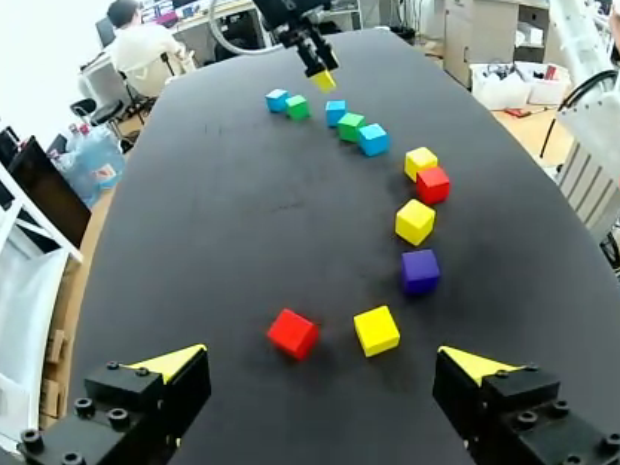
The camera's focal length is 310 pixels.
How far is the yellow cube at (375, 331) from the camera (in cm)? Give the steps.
Physical span: about 3.2 cm
Opposite edges: (358, 338), (394, 324)
Span in the image = sqrt((394 - 358)^2 + (338 - 324)^2) = 39 px
Distance from the camera = focal length * physical span / span in the image = 310 * 3.2 / 39 = 25.4 cm
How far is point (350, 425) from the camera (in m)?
0.23
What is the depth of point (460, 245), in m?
0.31
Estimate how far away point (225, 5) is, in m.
1.95
